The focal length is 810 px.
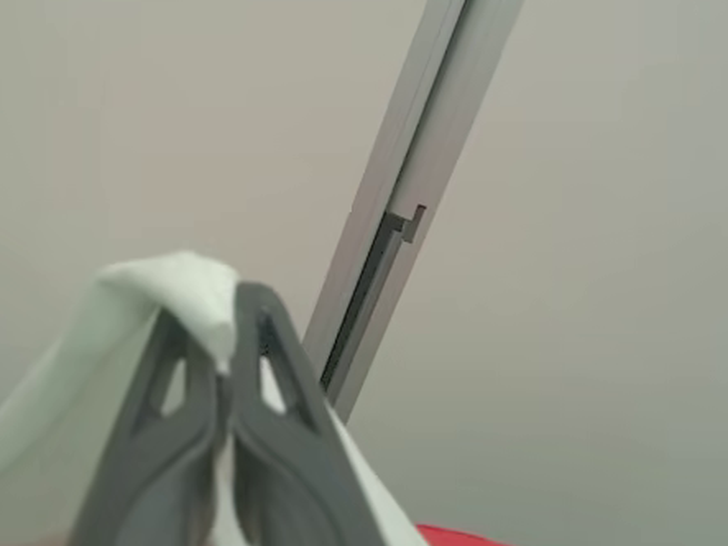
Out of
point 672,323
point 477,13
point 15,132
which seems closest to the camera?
point 15,132

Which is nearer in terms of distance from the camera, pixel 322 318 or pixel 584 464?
pixel 322 318

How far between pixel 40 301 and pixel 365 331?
0.286 meters

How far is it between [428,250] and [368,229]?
6.0 centimetres

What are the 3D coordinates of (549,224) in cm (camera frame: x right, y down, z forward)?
(16.1, -4.4, 73.9)

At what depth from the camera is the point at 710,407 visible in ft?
2.794

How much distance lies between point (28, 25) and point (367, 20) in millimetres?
257

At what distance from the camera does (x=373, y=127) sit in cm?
65.9

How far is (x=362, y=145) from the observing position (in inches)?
26.03

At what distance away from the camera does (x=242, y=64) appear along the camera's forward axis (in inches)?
24.03

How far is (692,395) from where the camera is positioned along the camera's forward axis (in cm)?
84.2

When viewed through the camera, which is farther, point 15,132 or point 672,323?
point 672,323

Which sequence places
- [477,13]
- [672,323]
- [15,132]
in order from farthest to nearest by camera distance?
[672,323] → [477,13] → [15,132]

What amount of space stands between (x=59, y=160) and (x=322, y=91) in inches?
8.41

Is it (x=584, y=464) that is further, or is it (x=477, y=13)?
(x=584, y=464)

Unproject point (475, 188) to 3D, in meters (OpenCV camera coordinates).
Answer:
(0.093, -0.074, 0.710)

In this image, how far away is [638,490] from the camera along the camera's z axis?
2.850 ft

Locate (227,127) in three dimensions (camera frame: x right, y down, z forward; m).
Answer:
(-0.108, -0.116, 0.623)

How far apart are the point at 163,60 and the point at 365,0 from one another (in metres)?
0.163

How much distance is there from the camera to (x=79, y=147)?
594mm

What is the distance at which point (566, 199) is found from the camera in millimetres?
735

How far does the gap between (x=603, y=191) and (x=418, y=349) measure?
8.44 inches

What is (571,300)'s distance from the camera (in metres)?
0.772
